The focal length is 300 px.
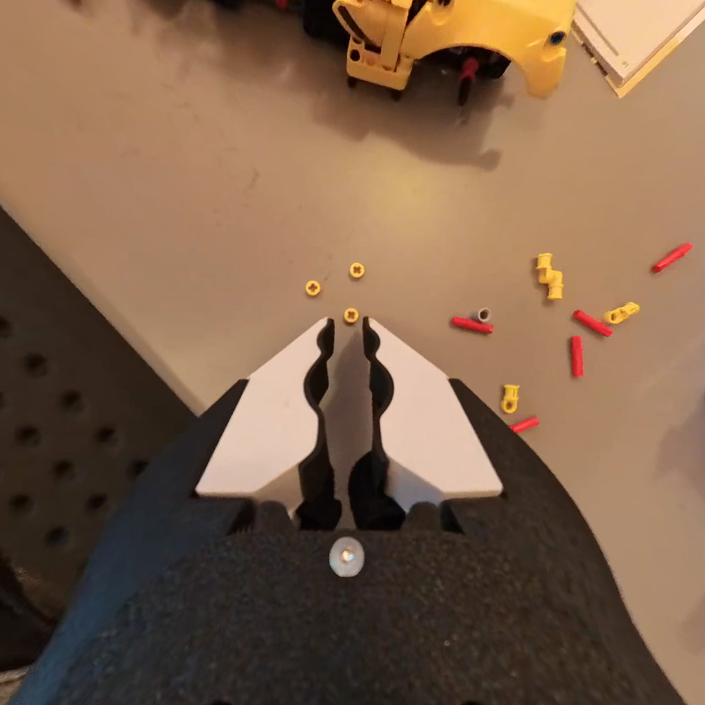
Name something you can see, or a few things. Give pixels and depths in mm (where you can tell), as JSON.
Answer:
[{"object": "small yellow ring", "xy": [350, 315]}, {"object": "black perforated mat", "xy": [57, 419], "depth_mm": 133}]

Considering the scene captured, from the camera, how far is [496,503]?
0.061 metres

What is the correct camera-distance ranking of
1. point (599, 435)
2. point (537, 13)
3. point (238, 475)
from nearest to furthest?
point (238, 475) → point (537, 13) → point (599, 435)

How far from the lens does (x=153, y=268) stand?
0.152 m

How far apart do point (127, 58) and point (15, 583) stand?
1.090 feet

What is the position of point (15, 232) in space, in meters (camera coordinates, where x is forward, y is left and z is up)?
(0.139, 0.158, 0.056)

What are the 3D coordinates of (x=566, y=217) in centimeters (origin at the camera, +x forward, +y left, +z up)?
(17.0, -12.3, 7.8)

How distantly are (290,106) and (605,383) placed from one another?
237mm

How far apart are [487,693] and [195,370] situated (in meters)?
0.160

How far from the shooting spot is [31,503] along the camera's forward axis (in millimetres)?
133

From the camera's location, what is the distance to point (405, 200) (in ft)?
0.531

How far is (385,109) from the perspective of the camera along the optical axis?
0.518 feet

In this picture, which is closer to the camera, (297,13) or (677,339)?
(297,13)

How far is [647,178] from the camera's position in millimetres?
172

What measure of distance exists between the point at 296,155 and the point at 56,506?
20.4 cm

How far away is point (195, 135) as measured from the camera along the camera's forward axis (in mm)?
150

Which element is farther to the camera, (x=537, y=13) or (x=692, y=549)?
(x=692, y=549)

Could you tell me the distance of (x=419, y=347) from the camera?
167mm
